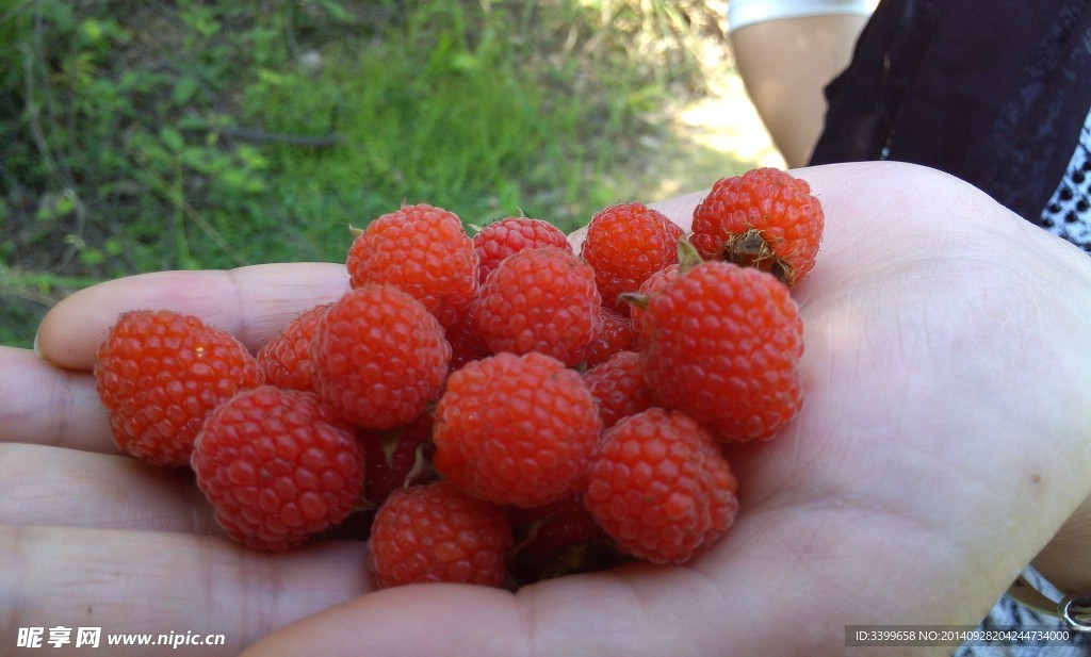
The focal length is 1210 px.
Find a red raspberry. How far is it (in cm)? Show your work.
Position in the image: (725, 348)
Edge pixels: (681, 275), (772, 433)
Apparent size = sqrt((772 - 681)**2 + (433 - 275)**2) = 182 px
True size ~ 2.1 cm
Depth = focal length * true size / apparent size = 1210 * 2.1 / 182 = 14.0 cm
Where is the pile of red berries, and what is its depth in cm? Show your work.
Position in the image: (493, 387)
Edge pixels: (123, 447), (799, 338)
Apparent size = sqrt((799 - 123)**2 + (447 - 338)**2) = 685 px
True size ~ 8.2 cm
Depth = focal length * true size / apparent size = 1210 * 8.2 / 685 = 14.5 cm
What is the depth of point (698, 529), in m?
0.135
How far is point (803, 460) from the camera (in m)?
0.141
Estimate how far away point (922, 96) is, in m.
0.202
